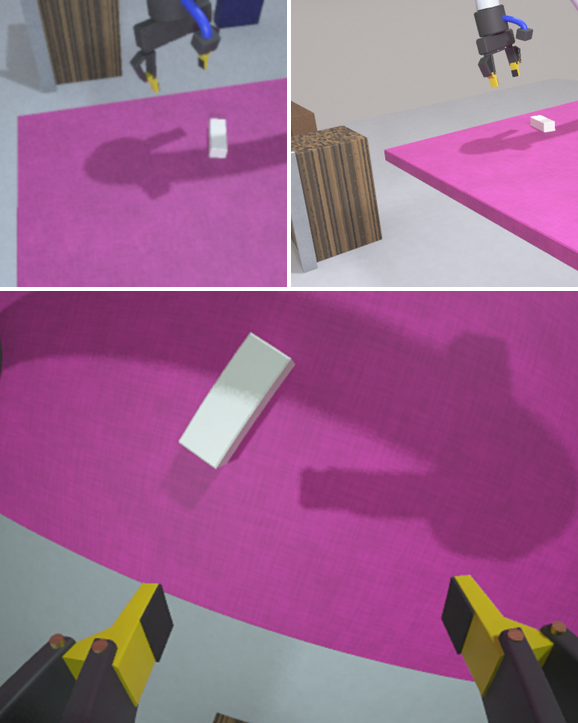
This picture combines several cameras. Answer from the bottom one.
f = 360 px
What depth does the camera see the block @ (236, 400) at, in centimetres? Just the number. 19.8
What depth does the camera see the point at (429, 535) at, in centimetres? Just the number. 22.9
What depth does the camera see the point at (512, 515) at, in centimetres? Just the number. 21.8
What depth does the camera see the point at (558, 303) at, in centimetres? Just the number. 17.5
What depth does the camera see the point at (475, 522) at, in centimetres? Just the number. 22.3
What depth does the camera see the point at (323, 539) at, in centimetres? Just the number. 23.8
